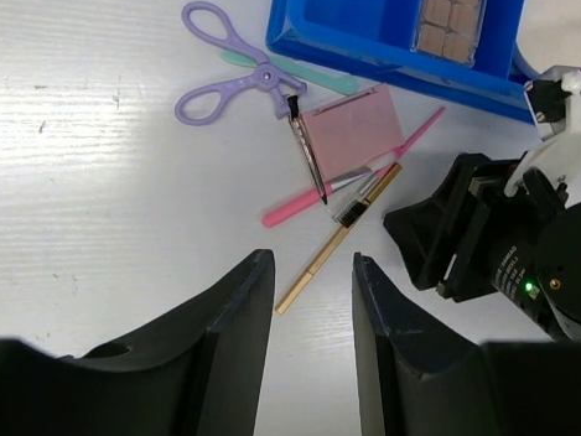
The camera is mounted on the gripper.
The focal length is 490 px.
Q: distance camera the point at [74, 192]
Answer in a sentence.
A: From the viewpoint of this photo, the point at [74, 192] is 33.5 centimeters away.
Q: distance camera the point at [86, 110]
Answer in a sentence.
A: From the viewpoint of this photo, the point at [86, 110] is 32.9 centimeters away.
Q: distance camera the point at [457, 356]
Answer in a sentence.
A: From the viewpoint of this photo, the point at [457, 356] is 7.1 centimeters away.
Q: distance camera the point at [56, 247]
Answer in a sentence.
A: From the viewpoint of this photo, the point at [56, 247] is 33.7 centimeters away.
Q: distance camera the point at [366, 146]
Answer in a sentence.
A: From the viewpoint of this photo, the point at [366, 146] is 37.5 centimeters away.
